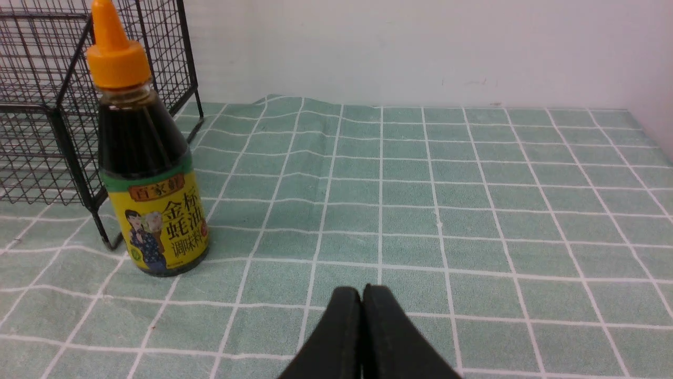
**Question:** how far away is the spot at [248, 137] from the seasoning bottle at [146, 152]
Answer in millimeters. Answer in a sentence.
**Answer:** The straight-line distance between the seasoning bottle at [146, 152] and the spot at [248, 137] is 252 mm.

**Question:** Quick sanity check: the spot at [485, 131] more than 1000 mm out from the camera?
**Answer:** No

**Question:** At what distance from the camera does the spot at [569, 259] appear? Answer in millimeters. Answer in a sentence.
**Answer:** Along the camera's viewing axis, the spot at [569, 259] is 394 mm out.

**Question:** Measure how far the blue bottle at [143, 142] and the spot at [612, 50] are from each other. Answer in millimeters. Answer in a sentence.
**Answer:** I can't find the blue bottle in this picture.

